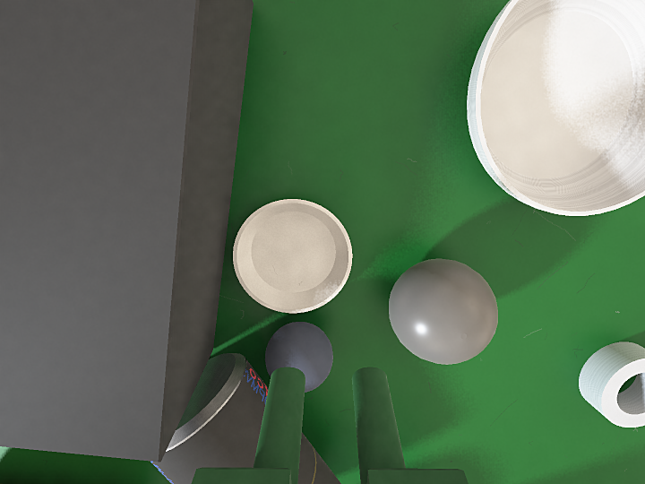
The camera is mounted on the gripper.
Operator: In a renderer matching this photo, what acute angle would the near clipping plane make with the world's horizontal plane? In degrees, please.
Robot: 15 degrees.
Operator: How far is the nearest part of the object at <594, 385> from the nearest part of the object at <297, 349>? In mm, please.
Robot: 177 mm.
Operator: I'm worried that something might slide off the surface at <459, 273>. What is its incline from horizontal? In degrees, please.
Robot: 65 degrees.
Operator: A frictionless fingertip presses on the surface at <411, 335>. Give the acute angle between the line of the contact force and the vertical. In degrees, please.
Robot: 51 degrees.
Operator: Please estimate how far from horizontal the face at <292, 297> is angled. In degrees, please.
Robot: 54 degrees.
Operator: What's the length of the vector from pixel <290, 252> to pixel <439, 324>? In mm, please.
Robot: 91 mm.
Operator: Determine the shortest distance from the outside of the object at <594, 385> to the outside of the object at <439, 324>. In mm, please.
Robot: 103 mm.
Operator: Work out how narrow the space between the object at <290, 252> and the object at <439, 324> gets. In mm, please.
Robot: 26 mm.
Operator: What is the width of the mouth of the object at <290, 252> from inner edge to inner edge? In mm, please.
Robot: 63 mm.
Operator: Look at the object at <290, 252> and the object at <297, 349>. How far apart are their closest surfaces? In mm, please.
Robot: 6 mm.
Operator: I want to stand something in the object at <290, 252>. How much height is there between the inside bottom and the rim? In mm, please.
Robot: 11 mm.
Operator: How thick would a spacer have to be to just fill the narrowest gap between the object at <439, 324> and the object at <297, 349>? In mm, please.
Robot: 37 mm.
